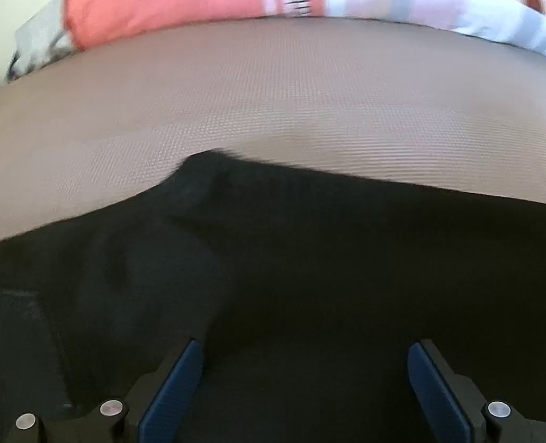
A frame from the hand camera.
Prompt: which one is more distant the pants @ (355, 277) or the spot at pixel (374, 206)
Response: the spot at pixel (374, 206)

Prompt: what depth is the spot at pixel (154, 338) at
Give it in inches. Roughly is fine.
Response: approximately 5 in

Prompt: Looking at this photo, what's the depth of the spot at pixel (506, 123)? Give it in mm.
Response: approximately 231 mm

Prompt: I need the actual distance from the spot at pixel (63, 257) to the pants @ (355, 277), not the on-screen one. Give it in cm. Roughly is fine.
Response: approximately 15 cm

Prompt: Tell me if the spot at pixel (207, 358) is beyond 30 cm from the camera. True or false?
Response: false

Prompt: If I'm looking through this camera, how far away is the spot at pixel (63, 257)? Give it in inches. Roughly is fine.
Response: approximately 6 in

